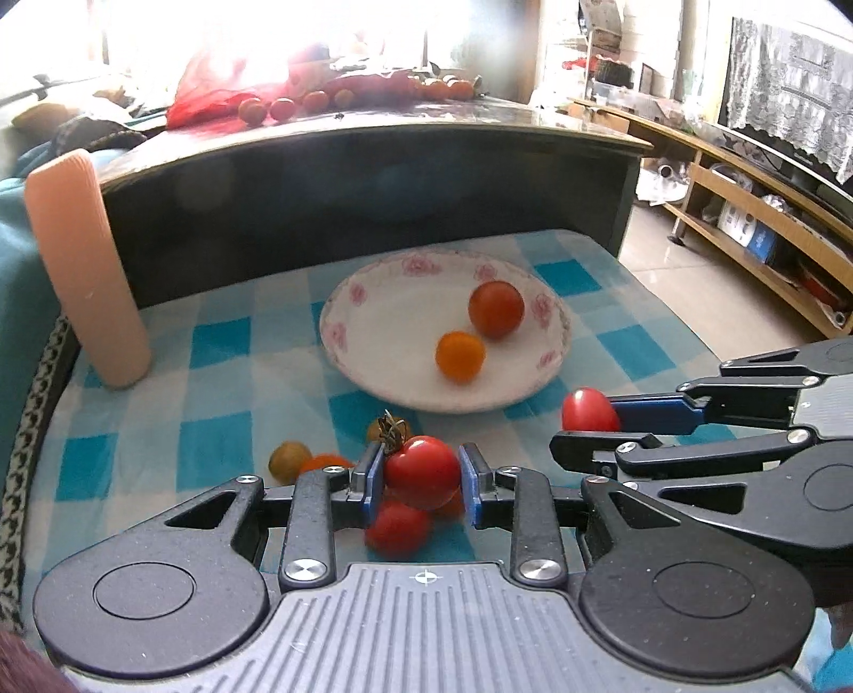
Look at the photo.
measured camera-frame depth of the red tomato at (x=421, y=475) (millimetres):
134
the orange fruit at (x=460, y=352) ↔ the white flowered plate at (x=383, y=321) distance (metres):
0.084
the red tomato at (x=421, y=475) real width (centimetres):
2.6
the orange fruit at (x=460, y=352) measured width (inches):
1.3
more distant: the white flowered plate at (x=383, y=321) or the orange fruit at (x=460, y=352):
white flowered plate
